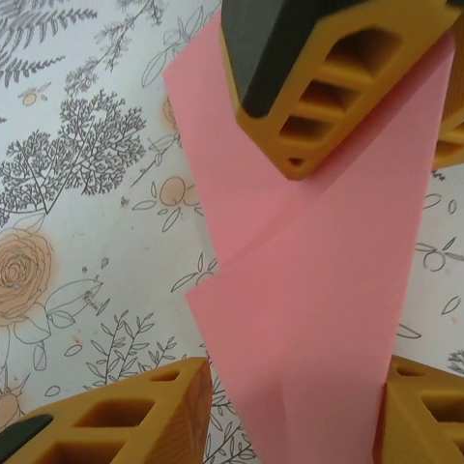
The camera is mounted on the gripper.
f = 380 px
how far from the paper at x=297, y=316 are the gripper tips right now 17 mm
